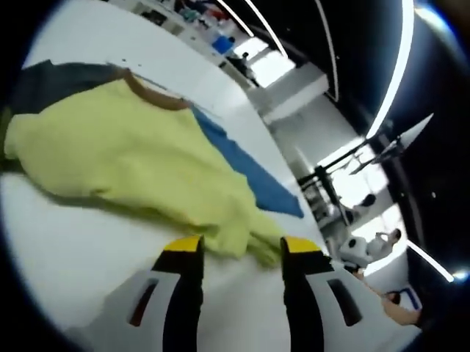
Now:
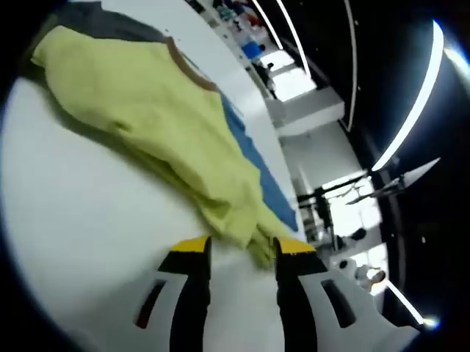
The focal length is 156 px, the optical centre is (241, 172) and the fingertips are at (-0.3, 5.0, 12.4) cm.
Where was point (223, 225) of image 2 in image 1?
[217, 244]
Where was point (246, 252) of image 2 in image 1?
[245, 258]
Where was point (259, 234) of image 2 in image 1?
[256, 240]
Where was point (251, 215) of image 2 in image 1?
[243, 226]
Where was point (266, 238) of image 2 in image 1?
[265, 243]
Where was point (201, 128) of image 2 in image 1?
[176, 157]
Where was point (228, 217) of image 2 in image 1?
[219, 236]
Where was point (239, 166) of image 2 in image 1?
[223, 181]
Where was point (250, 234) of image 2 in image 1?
[244, 244]
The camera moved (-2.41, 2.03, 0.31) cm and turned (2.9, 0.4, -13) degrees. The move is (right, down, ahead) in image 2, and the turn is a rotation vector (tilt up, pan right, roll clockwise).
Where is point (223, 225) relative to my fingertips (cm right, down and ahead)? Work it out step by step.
In image 1: (217, 244)
Lens distortion: too large to triangulate
Depth ≈ 13.0 cm
Right of the camera ≈ -1.5 cm
Down from the camera ≈ 4.7 cm
Offset = (right, down, depth) - fingertips = (-1.5, 4.7, 13.0) - (-0.3, 5.0, 12.4) = (-1.2, -0.3, 0.6) cm
Between the fingers? maybe
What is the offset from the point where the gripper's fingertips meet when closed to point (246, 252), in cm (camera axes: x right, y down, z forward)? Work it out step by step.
In image 1: (245, 258)
Lens distortion: too large to triangulate
Depth ≈ 16.2 cm
Right of the camera ≈ 0.6 cm
Down from the camera ≈ 9.2 cm
Offset = (right, down, depth) - fingertips = (0.6, 9.2, 16.2) - (-0.3, 5.0, 12.4) = (0.9, 4.2, 3.8) cm
Between the fingers? no
